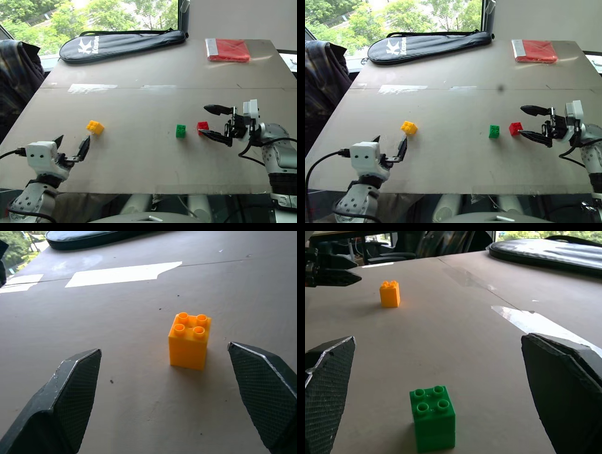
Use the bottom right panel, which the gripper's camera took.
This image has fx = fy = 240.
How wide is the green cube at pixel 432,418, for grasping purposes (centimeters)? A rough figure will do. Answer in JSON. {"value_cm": 3}
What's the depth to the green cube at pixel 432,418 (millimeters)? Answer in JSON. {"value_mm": 176}
